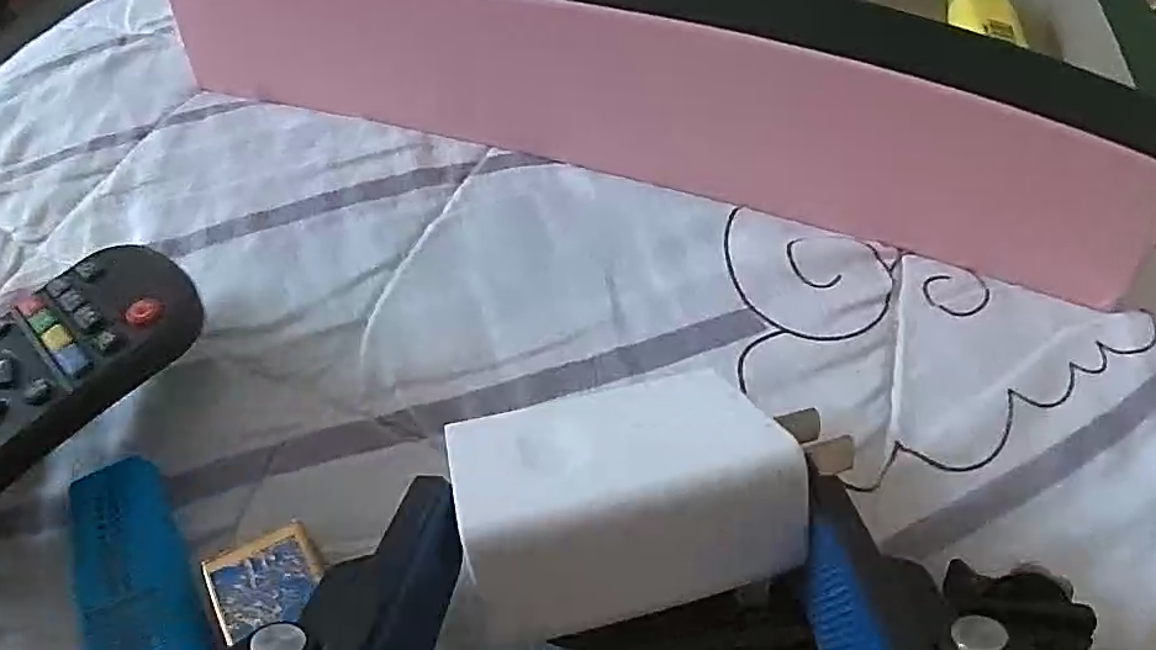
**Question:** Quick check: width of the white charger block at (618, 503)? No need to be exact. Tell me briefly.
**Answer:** About 5cm, judging by the image.

